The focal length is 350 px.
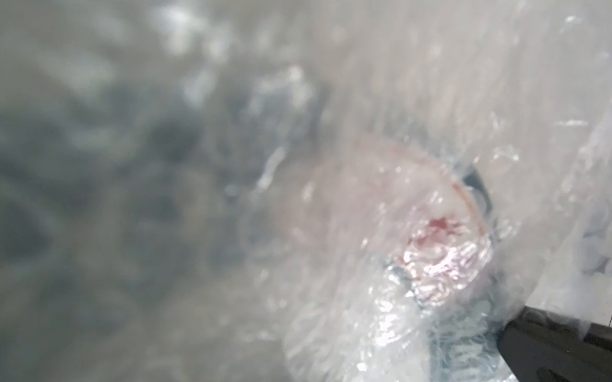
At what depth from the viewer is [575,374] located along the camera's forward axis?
0.109m

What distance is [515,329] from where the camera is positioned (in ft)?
0.416

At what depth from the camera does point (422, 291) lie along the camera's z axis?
101 millimetres

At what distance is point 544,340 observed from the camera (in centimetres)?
11.8

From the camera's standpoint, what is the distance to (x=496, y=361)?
0.137 meters

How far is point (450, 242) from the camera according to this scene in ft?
0.332

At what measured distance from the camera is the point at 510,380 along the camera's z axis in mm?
148

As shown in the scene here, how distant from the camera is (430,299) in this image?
0.342 ft

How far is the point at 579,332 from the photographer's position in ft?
0.380
